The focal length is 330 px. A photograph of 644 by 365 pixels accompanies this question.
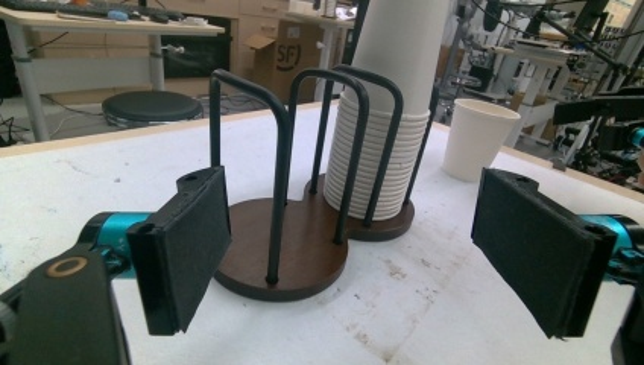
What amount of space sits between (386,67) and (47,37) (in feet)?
7.437

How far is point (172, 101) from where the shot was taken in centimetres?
120.3

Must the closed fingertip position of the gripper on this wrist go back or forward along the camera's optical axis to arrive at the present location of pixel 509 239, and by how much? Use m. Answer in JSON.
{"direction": "back", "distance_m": 0.025}

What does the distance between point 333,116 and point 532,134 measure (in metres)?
3.492

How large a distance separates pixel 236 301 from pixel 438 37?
0.229 m

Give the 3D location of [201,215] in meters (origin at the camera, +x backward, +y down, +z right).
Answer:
(-0.084, 0.008, -0.031)

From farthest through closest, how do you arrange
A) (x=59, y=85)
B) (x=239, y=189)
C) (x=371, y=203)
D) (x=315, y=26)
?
(x=315, y=26) > (x=59, y=85) > (x=239, y=189) > (x=371, y=203)

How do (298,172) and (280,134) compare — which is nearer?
(280,134)

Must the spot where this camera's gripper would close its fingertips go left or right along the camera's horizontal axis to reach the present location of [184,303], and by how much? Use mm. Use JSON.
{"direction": "left", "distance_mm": 41}

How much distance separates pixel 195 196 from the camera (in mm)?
82

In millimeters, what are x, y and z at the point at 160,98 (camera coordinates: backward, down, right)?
(-1220, -314, -603)

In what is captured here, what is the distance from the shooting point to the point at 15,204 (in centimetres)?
25.4

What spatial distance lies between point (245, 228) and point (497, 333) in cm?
18.8

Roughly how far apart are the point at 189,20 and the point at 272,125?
1.430 meters

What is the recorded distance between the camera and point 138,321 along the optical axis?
0.601ft

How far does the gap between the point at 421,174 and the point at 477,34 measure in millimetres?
4360

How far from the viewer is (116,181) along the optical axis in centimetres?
30.3

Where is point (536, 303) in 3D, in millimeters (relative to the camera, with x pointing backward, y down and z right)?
(-77, 28, 51)

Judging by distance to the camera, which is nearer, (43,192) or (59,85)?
(43,192)

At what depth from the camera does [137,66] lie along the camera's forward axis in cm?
194.2

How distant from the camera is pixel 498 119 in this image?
37.2 centimetres

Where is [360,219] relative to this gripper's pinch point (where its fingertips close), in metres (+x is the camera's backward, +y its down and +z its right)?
(-0.170, 0.024, 0.023)

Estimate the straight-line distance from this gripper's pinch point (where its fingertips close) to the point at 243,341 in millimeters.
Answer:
119

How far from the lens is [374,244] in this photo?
277 mm

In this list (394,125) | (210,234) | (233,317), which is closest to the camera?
(210,234)

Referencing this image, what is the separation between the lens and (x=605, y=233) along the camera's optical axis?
0.063 metres

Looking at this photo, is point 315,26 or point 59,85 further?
point 315,26
